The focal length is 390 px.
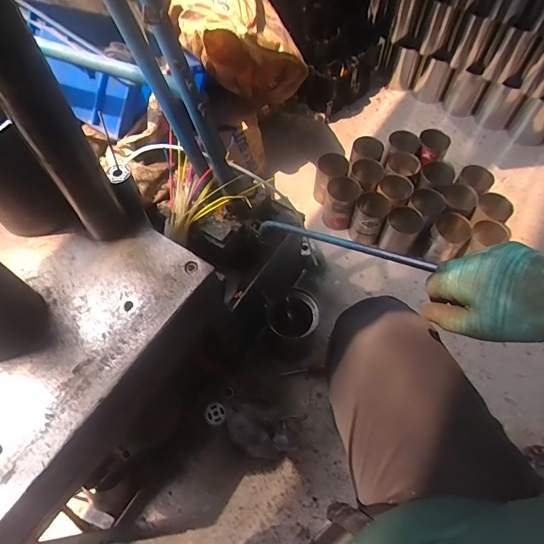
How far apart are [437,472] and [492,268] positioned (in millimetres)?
248

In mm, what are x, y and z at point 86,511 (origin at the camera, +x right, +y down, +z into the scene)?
(-371, 480, 789)

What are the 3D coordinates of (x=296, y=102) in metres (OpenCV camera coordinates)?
(0.088, -0.611, 1.419)

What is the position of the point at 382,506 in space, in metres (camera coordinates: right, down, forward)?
(0.138, 0.292, 0.489)

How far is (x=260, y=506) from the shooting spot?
819 mm

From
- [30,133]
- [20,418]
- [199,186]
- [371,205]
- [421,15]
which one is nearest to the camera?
[30,133]

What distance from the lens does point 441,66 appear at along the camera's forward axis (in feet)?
4.552

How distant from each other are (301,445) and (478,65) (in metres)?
1.351

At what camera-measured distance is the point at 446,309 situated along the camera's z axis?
1.352 feet

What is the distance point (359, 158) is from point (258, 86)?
0.358 metres

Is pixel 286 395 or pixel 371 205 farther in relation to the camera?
pixel 371 205

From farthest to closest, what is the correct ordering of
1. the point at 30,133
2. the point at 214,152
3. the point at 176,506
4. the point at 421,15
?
1. the point at 421,15
2. the point at 176,506
3. the point at 214,152
4. the point at 30,133

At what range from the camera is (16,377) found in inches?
20.23

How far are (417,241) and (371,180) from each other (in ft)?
0.735

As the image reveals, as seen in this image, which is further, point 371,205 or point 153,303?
point 371,205

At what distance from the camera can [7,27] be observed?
368 millimetres

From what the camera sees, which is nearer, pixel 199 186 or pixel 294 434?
pixel 199 186

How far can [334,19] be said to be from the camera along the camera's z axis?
1313 mm

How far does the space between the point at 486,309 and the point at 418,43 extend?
1.364 metres

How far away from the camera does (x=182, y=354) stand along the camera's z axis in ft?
2.836

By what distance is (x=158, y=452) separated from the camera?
0.842 meters

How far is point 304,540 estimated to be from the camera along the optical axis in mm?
789

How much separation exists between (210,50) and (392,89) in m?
0.779
